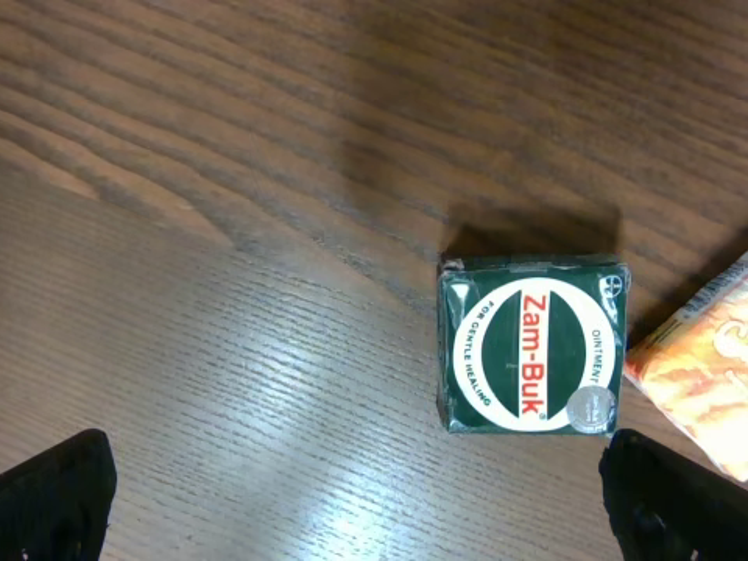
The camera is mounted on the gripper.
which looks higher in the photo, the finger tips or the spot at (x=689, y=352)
the spot at (x=689, y=352)

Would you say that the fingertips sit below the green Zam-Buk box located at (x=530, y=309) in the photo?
yes

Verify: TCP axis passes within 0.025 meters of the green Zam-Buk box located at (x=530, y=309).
no

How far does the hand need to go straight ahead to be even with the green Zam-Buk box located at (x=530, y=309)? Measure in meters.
0.080 meters

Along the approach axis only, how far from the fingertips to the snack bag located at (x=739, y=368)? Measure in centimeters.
6.6 centimeters

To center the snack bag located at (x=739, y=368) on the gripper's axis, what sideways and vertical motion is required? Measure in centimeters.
right 12.9 centimeters and down 2.7 centimeters

